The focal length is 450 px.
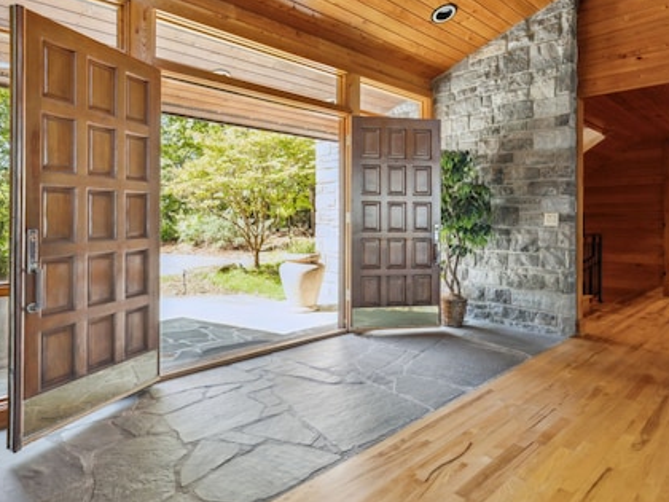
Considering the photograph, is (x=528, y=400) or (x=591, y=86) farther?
(x=591, y=86)

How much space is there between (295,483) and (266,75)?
3137 mm

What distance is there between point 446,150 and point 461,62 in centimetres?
96

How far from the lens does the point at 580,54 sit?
4163 mm

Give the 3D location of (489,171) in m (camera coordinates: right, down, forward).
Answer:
(1.60, -0.83, 4.62)

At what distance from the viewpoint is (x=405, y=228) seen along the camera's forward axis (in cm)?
445

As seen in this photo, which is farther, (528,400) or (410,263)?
(410,263)

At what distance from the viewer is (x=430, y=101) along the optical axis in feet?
16.5

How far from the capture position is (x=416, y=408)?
8.77 ft

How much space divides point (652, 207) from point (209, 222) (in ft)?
23.5

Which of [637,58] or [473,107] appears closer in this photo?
[637,58]

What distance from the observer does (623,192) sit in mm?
7011

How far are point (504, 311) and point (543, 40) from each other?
8.66 ft

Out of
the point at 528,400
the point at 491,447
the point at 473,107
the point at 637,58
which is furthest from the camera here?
the point at 473,107

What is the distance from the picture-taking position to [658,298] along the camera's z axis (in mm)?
6247

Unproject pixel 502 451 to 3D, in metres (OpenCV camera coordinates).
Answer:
(0.78, 0.93, 2.18)

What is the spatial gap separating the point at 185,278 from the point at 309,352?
183 inches

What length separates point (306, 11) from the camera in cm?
348

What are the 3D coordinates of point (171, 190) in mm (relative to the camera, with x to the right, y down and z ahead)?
(-2878, -1085, 7932)

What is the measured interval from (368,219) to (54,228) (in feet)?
8.89

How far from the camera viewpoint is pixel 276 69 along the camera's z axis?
3818 millimetres

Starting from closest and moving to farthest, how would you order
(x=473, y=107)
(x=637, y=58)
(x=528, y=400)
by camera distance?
(x=528, y=400) → (x=637, y=58) → (x=473, y=107)

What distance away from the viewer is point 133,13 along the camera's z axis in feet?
9.14
